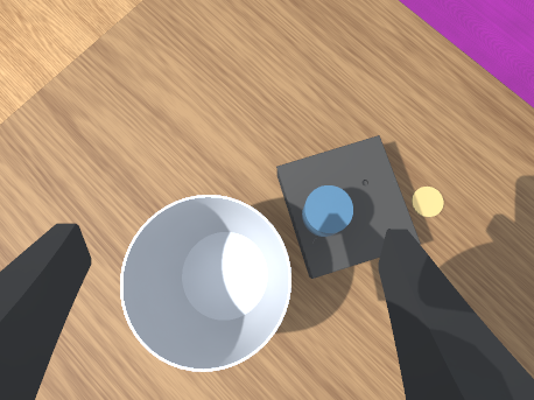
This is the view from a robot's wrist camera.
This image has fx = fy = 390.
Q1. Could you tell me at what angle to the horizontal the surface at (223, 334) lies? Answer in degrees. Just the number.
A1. 72

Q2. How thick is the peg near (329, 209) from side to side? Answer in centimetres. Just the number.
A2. 2.7

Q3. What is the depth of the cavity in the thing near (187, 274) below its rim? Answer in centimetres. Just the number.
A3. 7.0

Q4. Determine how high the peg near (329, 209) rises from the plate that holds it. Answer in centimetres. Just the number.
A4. 2.9

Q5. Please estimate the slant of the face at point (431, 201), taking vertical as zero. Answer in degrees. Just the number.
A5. 90

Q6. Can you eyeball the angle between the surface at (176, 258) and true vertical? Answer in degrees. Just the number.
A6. 21

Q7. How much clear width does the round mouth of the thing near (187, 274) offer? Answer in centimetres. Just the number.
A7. 8.6

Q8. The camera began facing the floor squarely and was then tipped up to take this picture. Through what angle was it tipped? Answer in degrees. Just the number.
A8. 9

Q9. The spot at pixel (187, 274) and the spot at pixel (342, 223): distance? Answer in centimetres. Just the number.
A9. 11.8

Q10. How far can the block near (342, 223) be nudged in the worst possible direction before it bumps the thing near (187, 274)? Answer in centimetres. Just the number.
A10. 1.4

